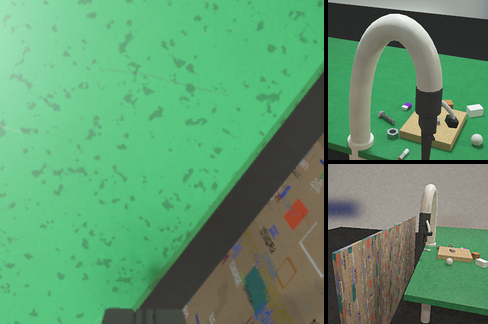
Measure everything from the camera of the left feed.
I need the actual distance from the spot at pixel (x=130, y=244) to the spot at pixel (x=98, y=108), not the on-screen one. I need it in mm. roughly 32 mm
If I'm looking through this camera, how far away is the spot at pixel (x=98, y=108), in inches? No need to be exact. roughly 6 in
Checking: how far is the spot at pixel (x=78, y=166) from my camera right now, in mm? roughly 157 mm
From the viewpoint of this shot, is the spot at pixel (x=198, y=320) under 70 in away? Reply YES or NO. YES
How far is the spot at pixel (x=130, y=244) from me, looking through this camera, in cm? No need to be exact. roughly 16 cm
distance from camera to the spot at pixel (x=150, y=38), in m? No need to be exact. roughly 0.15 m
